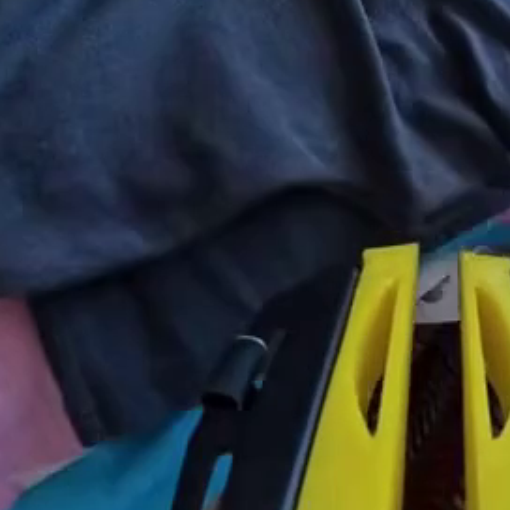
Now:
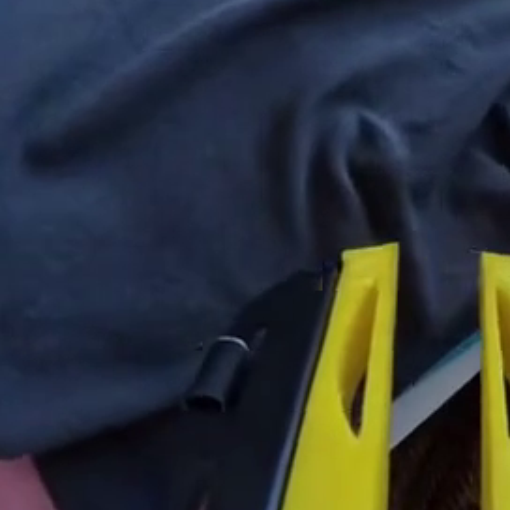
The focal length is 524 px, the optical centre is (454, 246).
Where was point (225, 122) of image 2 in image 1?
[249, 14]
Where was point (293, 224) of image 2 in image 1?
[296, 118]
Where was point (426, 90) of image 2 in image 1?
[410, 27]
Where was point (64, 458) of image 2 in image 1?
[64, 300]
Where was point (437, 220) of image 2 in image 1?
[413, 144]
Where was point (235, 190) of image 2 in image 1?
[251, 74]
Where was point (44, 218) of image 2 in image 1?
[69, 65]
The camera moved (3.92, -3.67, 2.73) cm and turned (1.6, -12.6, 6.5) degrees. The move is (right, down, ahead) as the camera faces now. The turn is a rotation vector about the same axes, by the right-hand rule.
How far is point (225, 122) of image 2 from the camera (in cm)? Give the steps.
In image 1: (249, 14)
Lens distortion: too large to triangulate
Depth ~ 19.5 cm
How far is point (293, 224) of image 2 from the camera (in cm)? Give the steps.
In image 1: (296, 118)
Lens distortion: too large to triangulate
Depth ~ 20.0 cm
